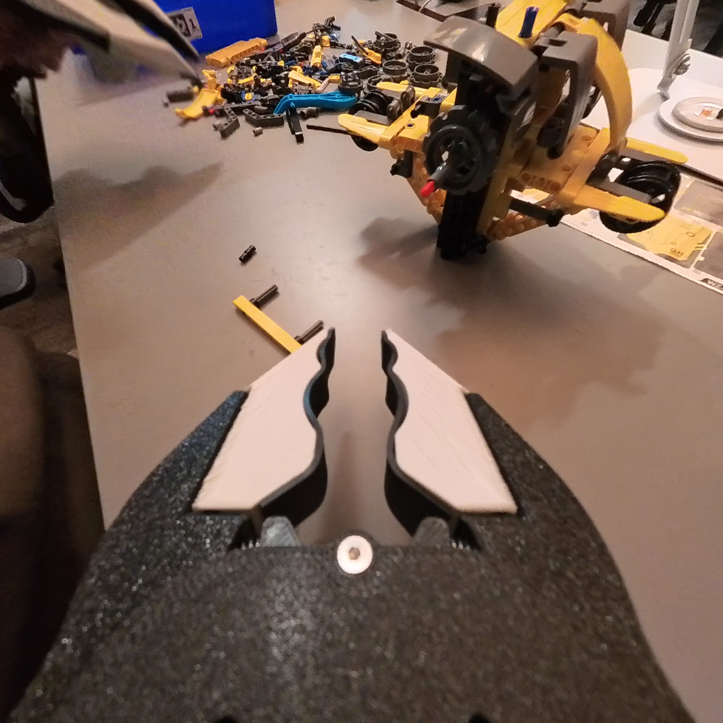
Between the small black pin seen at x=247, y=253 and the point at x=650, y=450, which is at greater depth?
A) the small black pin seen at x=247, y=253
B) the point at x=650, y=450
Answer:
A) the small black pin seen at x=247, y=253
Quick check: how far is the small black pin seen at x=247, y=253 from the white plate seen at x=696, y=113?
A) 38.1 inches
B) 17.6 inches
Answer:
B) 17.6 inches
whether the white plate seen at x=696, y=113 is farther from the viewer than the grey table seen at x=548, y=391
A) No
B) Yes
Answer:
B) Yes
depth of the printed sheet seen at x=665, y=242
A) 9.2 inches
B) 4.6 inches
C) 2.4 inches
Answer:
A) 9.2 inches
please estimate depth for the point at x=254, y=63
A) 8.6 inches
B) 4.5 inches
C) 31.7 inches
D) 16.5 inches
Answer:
D) 16.5 inches
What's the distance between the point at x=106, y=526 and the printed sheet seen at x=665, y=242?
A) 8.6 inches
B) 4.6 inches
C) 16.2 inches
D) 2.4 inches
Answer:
C) 16.2 inches
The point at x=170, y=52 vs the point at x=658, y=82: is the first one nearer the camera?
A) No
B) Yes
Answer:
B) Yes
